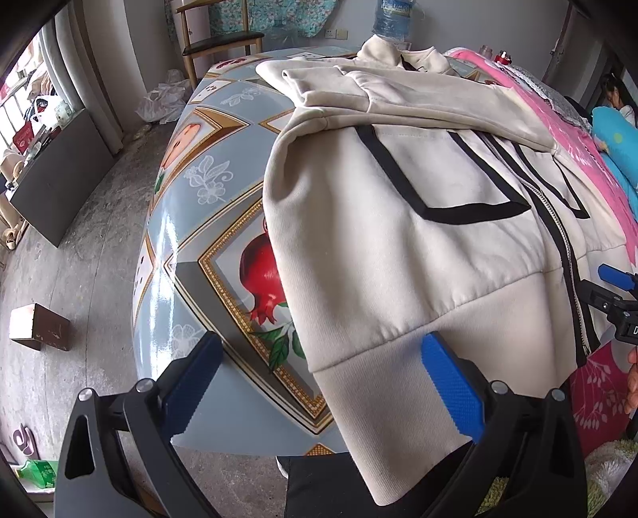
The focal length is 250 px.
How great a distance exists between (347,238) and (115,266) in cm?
91.2

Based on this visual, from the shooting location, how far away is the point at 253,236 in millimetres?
147

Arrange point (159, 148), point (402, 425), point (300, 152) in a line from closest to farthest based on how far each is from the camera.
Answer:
point (402, 425), point (300, 152), point (159, 148)

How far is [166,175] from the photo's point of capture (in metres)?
0.197

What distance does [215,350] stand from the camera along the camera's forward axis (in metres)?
0.105

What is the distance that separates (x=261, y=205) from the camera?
15.8cm

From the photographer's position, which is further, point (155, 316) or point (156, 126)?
point (156, 126)

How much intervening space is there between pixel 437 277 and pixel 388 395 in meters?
0.064

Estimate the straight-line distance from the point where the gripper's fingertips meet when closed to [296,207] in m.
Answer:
0.073

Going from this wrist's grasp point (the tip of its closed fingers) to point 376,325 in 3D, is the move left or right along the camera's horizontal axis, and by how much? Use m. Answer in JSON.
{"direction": "right", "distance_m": 0.026}

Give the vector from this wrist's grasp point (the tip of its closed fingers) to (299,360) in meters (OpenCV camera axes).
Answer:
(-0.010, 0.011, -0.014)

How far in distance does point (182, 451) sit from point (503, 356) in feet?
2.451

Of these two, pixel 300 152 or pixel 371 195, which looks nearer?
pixel 371 195

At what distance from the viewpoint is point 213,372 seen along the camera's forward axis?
0.100 m

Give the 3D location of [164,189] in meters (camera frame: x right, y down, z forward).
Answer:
(-0.142, -0.072, 0.184)

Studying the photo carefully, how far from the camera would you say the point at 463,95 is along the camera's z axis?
0.263 m

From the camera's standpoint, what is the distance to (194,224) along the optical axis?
15.2cm

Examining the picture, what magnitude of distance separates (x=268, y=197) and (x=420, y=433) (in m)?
0.157

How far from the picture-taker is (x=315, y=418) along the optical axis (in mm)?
106

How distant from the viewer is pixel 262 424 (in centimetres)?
10.4

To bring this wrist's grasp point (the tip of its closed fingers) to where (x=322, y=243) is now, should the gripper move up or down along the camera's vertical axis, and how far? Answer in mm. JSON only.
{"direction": "up", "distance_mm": 48}

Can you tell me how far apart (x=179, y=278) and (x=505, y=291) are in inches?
7.63

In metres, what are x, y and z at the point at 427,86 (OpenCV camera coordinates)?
(0.156, -0.265, 0.258)

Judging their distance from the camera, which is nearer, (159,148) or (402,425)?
(402,425)

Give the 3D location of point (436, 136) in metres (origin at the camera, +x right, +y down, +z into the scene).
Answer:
(0.118, -0.134, 0.202)

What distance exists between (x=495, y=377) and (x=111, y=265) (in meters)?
1.024

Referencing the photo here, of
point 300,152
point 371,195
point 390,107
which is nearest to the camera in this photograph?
point 371,195
